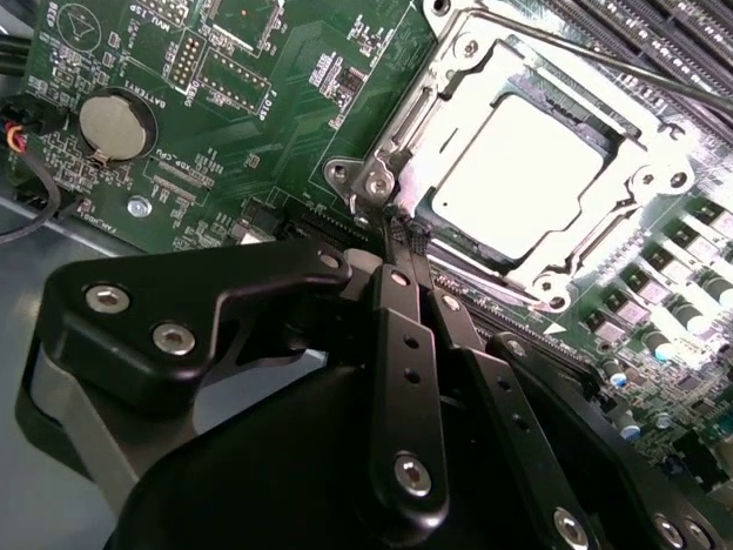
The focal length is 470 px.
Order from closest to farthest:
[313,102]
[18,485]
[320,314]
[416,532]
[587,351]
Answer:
[416,532] < [320,314] < [313,102] < [587,351] < [18,485]

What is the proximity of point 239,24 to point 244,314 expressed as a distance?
8.7 cm

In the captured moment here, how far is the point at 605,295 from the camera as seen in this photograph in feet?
0.566

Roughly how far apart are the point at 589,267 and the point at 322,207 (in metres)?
0.097

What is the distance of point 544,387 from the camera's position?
4.26 inches

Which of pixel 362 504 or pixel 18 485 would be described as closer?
pixel 362 504

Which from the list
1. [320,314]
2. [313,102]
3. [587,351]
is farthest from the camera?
[587,351]

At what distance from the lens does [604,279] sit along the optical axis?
16.9 centimetres

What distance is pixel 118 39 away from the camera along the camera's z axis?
132mm

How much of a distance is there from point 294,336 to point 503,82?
90mm

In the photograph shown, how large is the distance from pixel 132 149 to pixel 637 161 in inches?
6.11

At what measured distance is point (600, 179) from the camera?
0.470 feet

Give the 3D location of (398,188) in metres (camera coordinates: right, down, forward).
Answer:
(0.010, -0.027, 0.147)

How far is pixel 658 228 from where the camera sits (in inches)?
6.25

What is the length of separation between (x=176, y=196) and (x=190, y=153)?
0.055ft

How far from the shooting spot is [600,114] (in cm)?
13.3

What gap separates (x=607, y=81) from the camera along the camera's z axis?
0.439 feet

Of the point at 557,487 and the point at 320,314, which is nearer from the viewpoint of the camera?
the point at 557,487

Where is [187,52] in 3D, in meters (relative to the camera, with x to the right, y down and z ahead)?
(-0.052, -0.065, 0.133)

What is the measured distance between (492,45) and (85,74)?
11.9cm

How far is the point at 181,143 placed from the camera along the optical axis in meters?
0.147

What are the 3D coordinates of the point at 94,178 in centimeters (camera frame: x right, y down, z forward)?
(-9.1, -3.2, 15.3)

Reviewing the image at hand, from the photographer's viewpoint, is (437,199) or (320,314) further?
(437,199)
